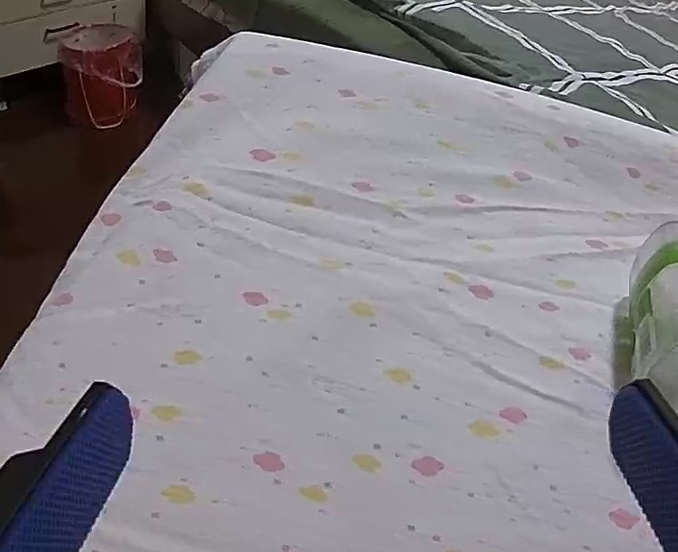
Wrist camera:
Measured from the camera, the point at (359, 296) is 23 cm away.
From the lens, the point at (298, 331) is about 21 cm away.
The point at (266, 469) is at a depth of 17 cm.
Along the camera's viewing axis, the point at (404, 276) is 24 cm out.
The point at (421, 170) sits 29 cm from the camera.
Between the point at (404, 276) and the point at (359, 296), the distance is 2 cm.
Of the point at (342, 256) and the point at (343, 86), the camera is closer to the point at (342, 256).
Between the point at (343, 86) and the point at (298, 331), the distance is 16 cm.
